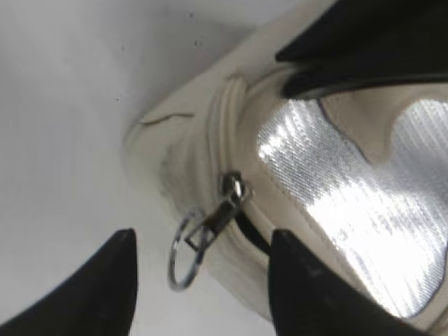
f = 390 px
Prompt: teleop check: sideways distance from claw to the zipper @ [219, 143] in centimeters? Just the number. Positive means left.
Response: -0.5

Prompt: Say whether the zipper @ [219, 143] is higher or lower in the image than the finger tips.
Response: higher

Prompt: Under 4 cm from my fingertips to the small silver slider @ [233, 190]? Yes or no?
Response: yes

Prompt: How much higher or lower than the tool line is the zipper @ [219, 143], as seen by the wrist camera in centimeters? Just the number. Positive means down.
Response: -3.2

